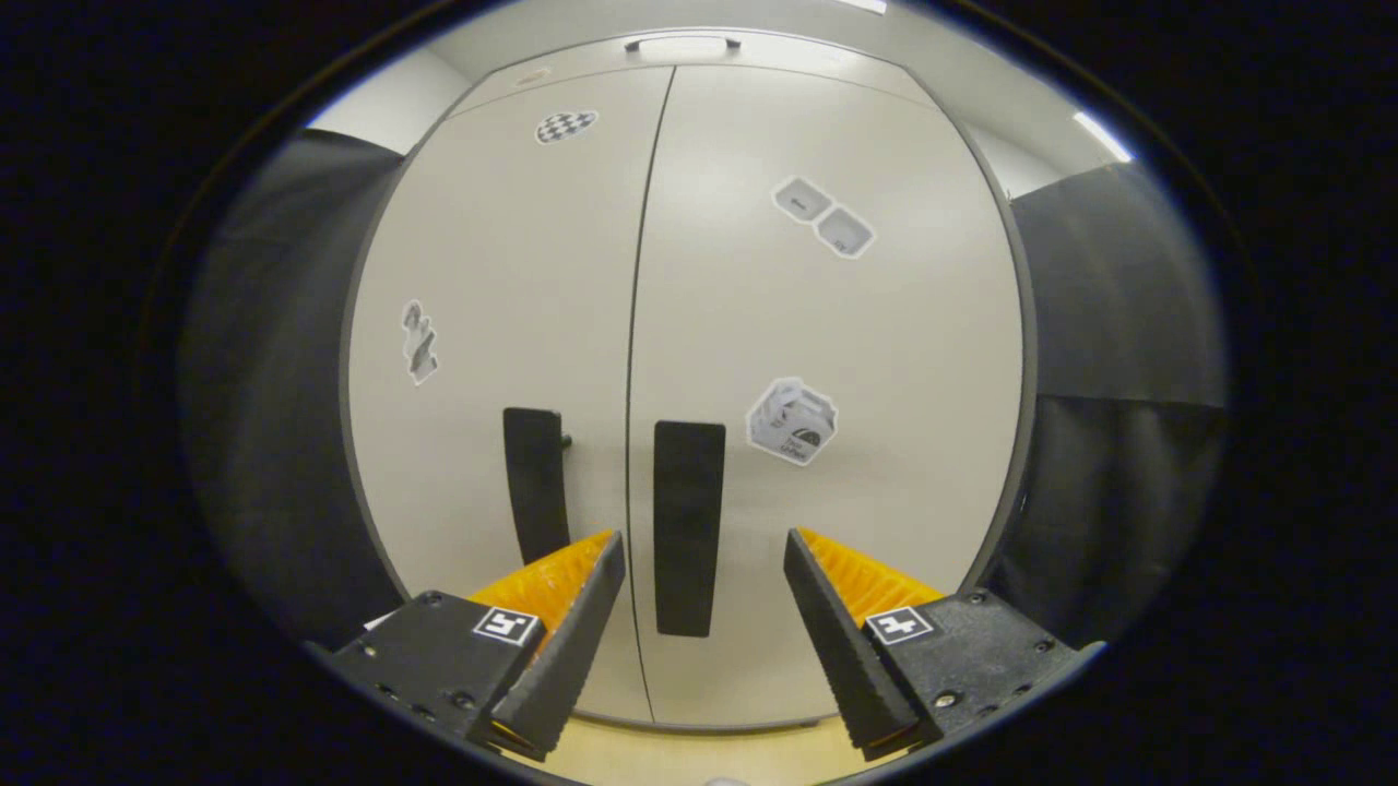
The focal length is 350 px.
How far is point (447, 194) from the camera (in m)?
0.16
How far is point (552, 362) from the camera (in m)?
0.17
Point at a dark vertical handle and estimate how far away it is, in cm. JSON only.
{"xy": [686, 440], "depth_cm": 15.6}
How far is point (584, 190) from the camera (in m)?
0.17
